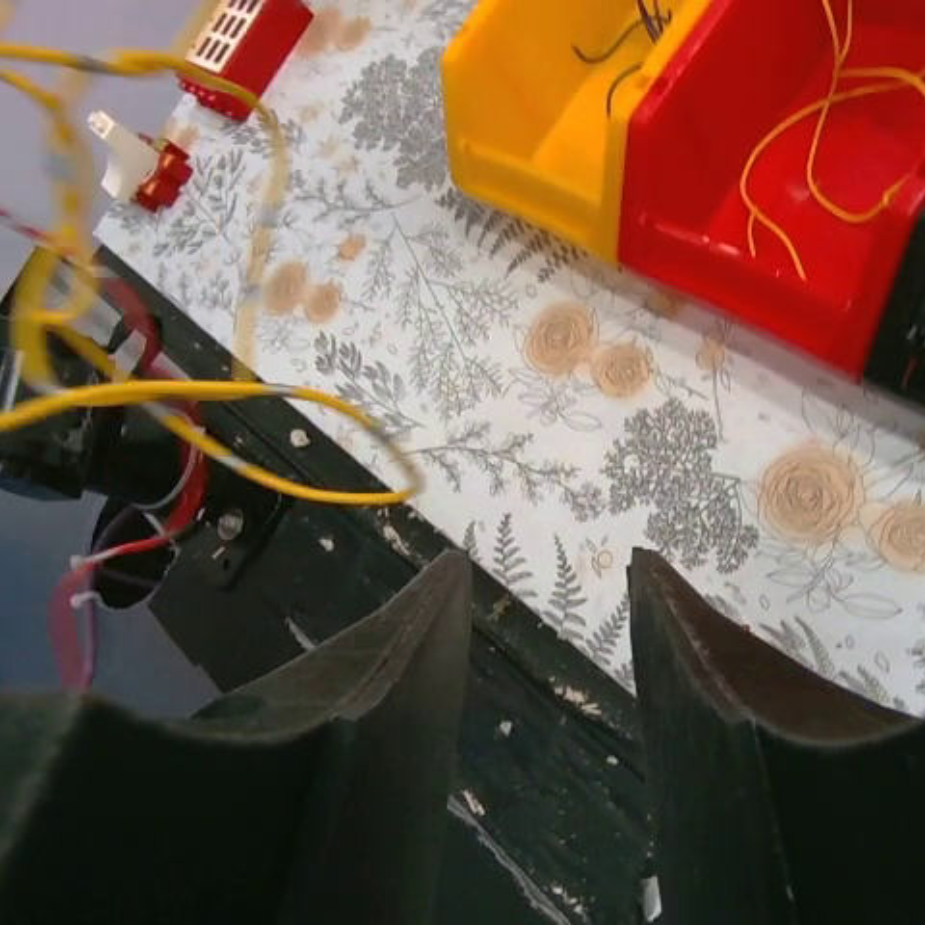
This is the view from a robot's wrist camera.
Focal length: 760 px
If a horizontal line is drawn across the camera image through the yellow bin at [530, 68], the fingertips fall below it.
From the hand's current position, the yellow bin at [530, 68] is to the left.
